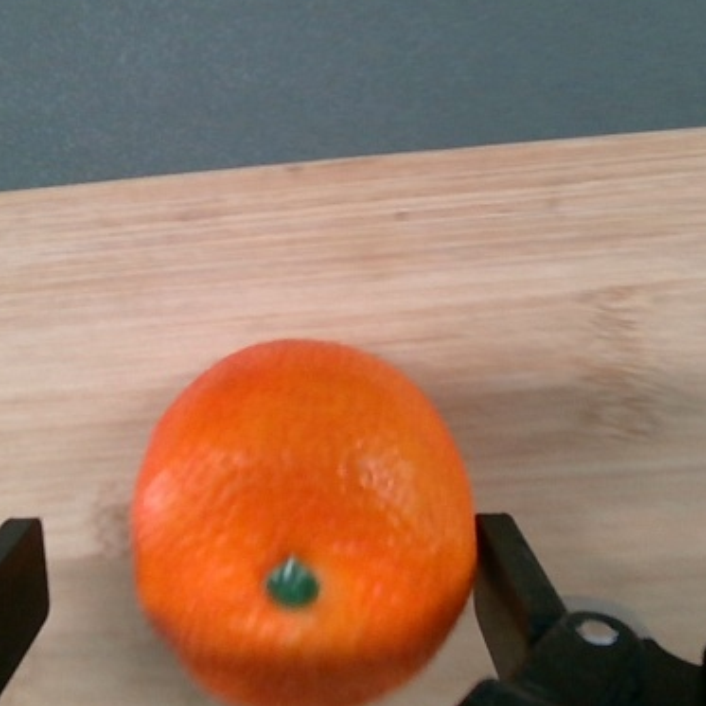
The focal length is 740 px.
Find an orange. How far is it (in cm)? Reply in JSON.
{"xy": [305, 513], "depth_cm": 11.8}
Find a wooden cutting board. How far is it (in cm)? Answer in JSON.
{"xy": [625, 311], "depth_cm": 16.8}
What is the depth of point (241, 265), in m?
0.17
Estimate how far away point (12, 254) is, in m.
0.18
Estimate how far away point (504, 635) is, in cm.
12.7
